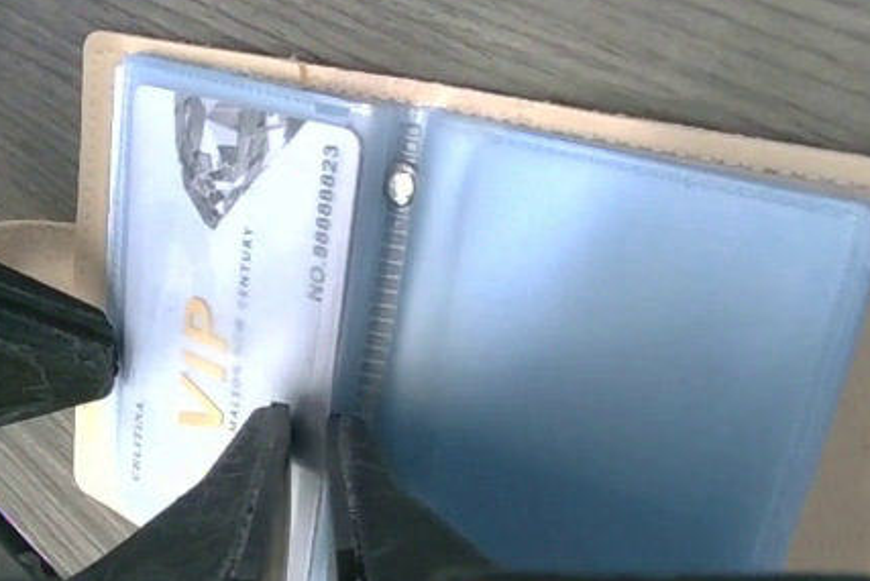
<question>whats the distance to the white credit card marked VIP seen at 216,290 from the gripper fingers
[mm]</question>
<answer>31 mm</answer>
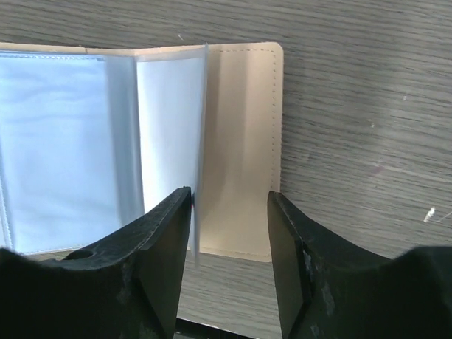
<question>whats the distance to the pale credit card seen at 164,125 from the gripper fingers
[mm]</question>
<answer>50 mm</answer>
